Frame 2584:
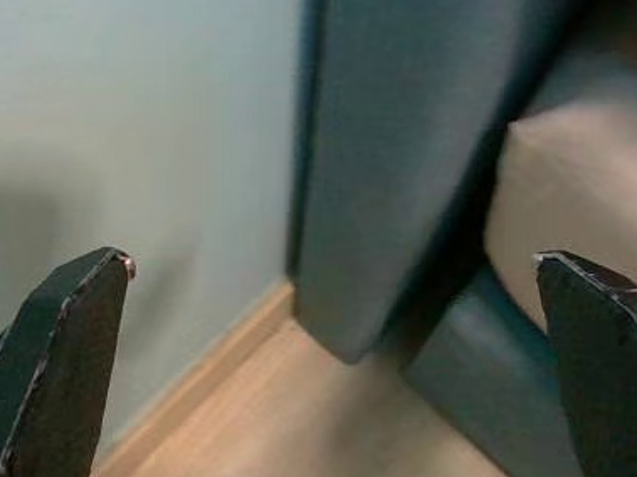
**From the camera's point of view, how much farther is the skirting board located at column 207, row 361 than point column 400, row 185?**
Approx. 0.243 meters.

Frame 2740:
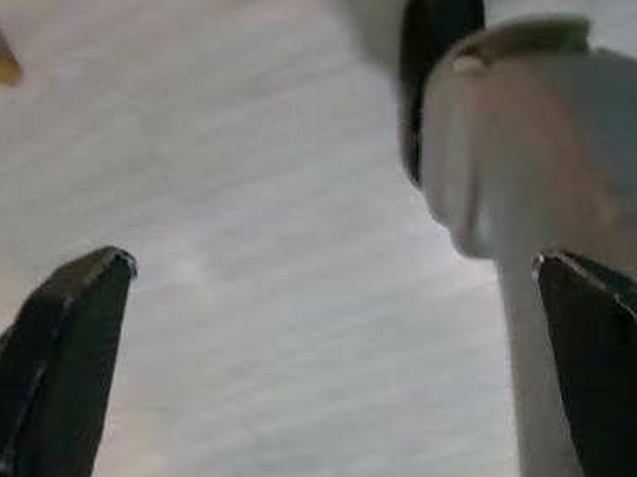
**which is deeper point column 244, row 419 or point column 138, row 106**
Point column 244, row 419.

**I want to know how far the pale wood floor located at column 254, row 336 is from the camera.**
Approx. 0.689 meters.

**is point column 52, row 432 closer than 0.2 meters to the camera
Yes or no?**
Yes.

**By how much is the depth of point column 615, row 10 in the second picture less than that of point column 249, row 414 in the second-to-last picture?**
0.172 meters.

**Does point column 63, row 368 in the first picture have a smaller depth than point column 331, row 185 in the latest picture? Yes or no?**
Yes.

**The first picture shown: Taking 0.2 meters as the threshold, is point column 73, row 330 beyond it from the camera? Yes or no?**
No.

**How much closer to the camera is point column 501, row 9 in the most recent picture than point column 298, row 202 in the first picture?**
0.090 meters.

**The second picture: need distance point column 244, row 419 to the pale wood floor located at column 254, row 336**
Approx. 0.113 meters.

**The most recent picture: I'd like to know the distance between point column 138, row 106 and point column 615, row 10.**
Approx. 0.404 meters.

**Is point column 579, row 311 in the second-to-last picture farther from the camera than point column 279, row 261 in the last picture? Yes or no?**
No.

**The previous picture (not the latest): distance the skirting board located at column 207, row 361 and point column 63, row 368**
Approx. 0.652 meters.

